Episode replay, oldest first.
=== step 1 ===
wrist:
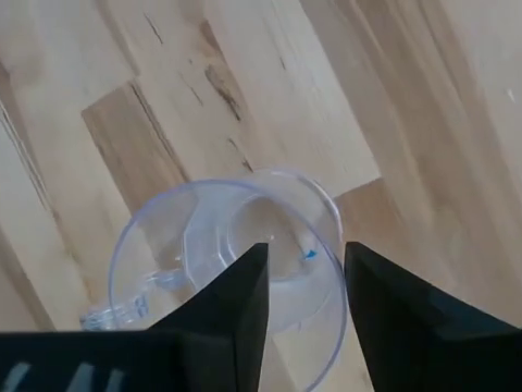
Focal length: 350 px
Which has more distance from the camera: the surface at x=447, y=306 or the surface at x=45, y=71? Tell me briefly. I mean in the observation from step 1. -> I think the surface at x=45, y=71.
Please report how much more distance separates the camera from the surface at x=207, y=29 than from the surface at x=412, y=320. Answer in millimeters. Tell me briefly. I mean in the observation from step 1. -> I'd say 115 millimetres.
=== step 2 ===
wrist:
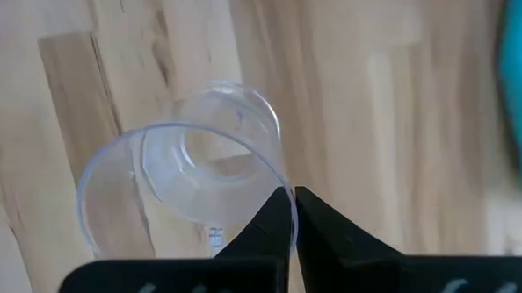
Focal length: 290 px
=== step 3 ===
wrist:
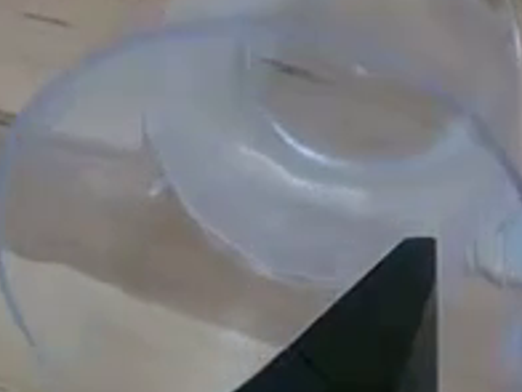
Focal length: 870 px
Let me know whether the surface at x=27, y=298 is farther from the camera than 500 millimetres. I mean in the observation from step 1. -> No
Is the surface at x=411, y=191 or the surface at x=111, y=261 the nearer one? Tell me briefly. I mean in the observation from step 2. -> The closer one is the surface at x=111, y=261.
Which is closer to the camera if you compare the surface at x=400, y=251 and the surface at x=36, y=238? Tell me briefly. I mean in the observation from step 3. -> That would be the surface at x=400, y=251.
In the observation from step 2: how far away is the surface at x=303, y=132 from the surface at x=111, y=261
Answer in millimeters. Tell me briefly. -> My estimate is 178 millimetres.
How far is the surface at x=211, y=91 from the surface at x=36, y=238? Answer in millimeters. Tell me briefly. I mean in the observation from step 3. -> Straight line: 67 millimetres.
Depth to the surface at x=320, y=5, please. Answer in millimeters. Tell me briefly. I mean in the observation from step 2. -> 194 millimetres, roughly.
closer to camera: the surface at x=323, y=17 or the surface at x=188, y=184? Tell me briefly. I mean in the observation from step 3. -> Closer: the surface at x=323, y=17
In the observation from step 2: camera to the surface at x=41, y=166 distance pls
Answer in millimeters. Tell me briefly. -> It's about 207 millimetres away.
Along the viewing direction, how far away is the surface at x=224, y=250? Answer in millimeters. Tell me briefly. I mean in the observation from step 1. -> 193 millimetres.
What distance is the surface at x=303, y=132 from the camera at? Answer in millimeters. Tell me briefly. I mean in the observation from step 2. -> Approximately 204 millimetres.
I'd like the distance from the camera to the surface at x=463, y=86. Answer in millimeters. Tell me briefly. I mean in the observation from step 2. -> Somewhere near 200 millimetres.
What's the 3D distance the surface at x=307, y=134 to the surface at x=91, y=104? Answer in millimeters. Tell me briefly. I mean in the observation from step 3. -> It comes to 51 millimetres.
